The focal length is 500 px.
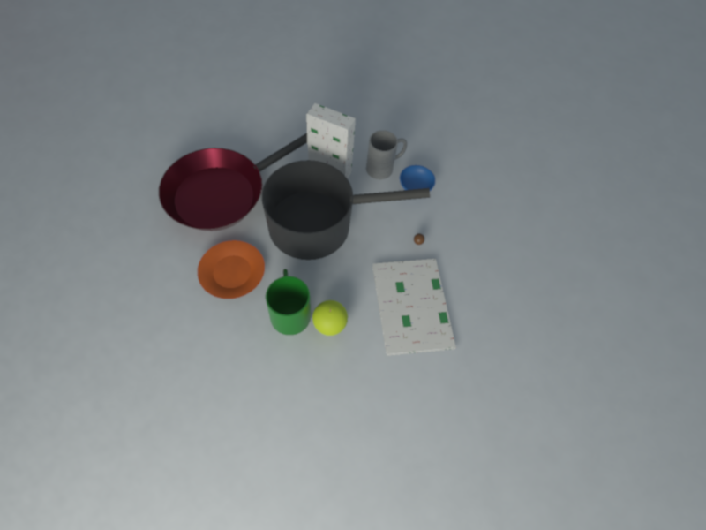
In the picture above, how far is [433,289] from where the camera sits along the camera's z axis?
43.96 inches

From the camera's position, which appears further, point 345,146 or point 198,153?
point 198,153

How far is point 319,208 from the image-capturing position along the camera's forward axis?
3.983 feet

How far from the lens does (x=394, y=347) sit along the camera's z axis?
1.045m

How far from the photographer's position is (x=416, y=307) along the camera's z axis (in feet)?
3.584

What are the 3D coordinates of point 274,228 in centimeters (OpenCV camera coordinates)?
(-17.0, -7.9, 108.2)

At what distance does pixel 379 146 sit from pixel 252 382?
0.651m

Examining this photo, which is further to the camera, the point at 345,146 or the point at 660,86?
the point at 660,86

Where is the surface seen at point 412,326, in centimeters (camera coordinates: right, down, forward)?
(12.7, 13.1, 107.1)

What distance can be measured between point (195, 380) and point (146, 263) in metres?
0.301

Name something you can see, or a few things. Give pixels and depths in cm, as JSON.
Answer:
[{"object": "pan", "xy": [215, 186], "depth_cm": 123.0}, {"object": "mug", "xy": [383, 160], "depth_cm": 120.9}, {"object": "book", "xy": [412, 307], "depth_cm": 109.2}, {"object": "plate", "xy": [230, 269], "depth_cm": 112.1}]

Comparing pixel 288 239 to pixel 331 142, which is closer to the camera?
pixel 288 239

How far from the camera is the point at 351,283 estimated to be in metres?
1.124

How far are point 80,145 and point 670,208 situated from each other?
150.9 centimetres

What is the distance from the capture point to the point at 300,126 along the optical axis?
1346 millimetres

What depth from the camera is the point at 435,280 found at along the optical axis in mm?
1128

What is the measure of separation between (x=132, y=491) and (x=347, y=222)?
66.3cm

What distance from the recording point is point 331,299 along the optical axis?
1103mm
